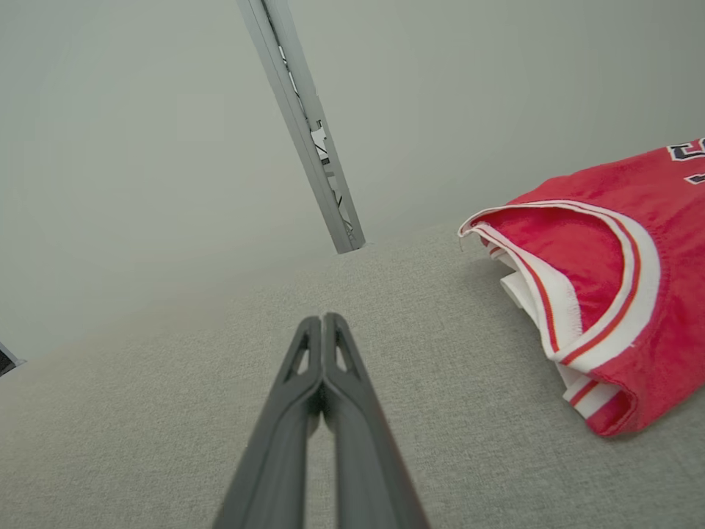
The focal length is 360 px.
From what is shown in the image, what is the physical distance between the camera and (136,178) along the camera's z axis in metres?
0.670

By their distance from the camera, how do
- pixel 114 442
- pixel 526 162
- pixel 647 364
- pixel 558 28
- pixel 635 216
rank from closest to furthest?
pixel 647 364 < pixel 635 216 < pixel 114 442 < pixel 558 28 < pixel 526 162

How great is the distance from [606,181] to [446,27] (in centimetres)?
43.0

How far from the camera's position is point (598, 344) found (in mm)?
189

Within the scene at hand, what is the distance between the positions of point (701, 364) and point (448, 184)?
0.556m

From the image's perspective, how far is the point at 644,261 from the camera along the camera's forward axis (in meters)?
0.212

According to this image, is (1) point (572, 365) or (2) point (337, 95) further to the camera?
(2) point (337, 95)

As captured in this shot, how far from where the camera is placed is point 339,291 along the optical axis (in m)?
0.374

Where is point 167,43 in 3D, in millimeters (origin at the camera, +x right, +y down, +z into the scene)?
(-306, -369, 566)

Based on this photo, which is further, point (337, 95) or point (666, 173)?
point (337, 95)

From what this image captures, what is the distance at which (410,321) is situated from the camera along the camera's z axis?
0.970ft

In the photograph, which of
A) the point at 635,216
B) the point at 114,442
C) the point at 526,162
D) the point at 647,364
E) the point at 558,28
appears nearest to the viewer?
the point at 647,364

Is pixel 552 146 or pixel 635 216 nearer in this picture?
pixel 635 216

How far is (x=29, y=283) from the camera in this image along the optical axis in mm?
767

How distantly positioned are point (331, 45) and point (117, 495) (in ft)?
2.092

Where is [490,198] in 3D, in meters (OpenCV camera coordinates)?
(0.260, -0.125, 0.715)

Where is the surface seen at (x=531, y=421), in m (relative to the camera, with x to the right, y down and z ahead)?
(0.095, 0.084, 0.202)

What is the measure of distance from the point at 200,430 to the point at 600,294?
281 mm

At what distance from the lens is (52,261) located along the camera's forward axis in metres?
0.744

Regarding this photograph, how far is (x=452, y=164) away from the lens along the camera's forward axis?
26.86 inches

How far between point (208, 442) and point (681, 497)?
0.864 feet

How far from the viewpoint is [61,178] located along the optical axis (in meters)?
0.658

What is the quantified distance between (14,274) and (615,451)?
1077mm
